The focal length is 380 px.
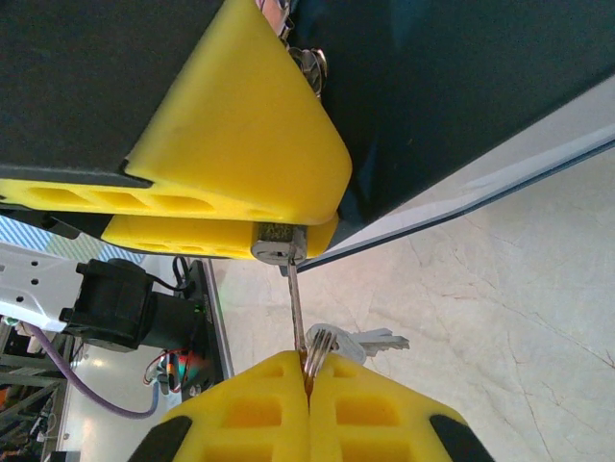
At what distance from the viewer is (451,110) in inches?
2.66

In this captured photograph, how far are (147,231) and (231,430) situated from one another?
63mm

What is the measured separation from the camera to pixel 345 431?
59mm

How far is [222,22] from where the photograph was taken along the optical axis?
0.185 feet

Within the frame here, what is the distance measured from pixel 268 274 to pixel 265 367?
1.034 ft

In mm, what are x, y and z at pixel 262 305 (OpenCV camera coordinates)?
(-41, 74, 384)

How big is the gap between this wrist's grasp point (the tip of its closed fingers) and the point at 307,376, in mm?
16

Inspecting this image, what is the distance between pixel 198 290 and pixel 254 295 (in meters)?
0.121

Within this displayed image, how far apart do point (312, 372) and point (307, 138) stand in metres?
0.048

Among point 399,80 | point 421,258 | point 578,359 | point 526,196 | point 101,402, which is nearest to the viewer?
point 399,80

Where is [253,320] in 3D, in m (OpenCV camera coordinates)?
(-0.051, 0.090, 0.390)

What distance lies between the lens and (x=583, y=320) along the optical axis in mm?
178

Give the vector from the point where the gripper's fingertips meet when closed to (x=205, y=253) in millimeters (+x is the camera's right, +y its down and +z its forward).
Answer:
(-30, -29, 15)

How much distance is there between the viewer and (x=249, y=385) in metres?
0.074

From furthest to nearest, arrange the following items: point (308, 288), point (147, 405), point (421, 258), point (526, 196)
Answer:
point (147, 405) → point (308, 288) → point (421, 258) → point (526, 196)

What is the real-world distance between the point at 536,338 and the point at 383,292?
104 mm

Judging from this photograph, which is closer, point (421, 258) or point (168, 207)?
point (168, 207)

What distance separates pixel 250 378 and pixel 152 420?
0.493 metres

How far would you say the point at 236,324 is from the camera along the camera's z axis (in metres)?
0.409

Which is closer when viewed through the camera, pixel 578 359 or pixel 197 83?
pixel 197 83

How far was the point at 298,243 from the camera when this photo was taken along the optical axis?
82 mm

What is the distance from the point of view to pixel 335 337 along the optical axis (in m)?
0.087

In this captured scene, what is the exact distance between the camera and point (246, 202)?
6.2cm

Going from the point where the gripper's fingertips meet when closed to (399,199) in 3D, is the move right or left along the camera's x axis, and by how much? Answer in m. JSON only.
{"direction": "right", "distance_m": 0.020}

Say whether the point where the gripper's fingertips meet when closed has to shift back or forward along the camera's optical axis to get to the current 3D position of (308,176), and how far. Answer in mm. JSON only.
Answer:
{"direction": "back", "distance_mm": 25}

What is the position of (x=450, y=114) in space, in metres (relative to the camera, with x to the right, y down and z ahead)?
(0.027, -0.021, 0.068)

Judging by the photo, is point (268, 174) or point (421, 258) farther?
point (421, 258)
